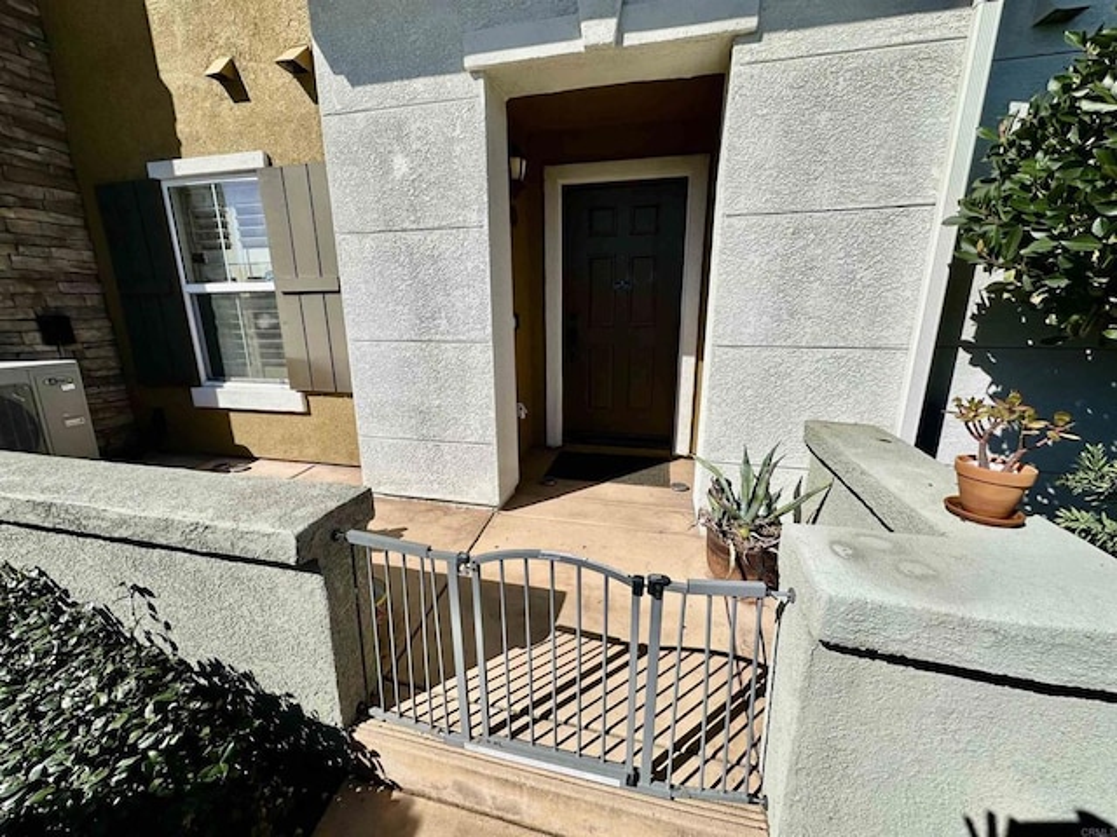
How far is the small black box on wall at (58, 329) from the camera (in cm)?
348.0
